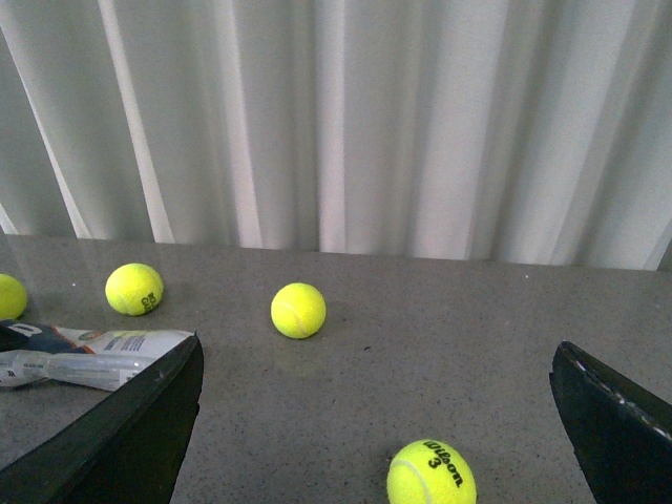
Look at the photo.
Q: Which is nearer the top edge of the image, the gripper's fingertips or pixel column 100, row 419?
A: The gripper's fingertips are nearer the top of the image than pixel column 100, row 419.
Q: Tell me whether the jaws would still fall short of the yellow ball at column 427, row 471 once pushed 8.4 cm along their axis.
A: Yes.
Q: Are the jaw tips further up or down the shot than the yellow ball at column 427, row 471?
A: The jaw tips are further up in the shot.
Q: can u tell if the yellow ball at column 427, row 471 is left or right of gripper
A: I'd say right.
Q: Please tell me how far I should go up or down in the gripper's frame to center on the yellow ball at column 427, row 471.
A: It's 21.8 cm down.
